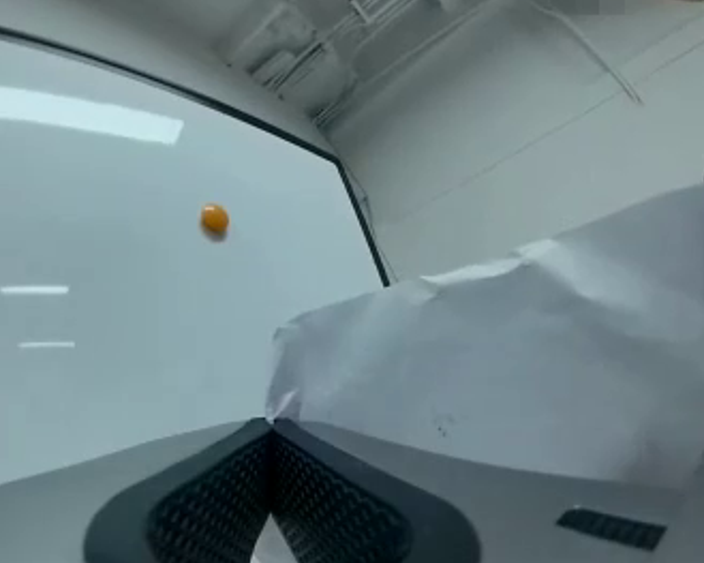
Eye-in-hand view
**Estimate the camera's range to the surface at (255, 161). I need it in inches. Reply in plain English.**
The depth of the surface at (255, 161) is 15.2 inches.

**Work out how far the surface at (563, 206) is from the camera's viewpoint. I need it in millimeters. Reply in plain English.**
The surface at (563, 206) has a depth from the camera of 1702 millimeters.

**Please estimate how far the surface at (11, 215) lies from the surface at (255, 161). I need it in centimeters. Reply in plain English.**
Measured in 3D, the distance from the surface at (11, 215) to the surface at (255, 161) is 29.4 centimeters.

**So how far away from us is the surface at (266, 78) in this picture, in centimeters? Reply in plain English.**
Relative to the camera, the surface at (266, 78) sits at a depth of 171.3 centimeters.

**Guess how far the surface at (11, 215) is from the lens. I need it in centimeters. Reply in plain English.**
From where the picture was taken, the surface at (11, 215) is about 13.5 centimeters away.

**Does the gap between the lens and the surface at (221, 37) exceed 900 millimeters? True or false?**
true

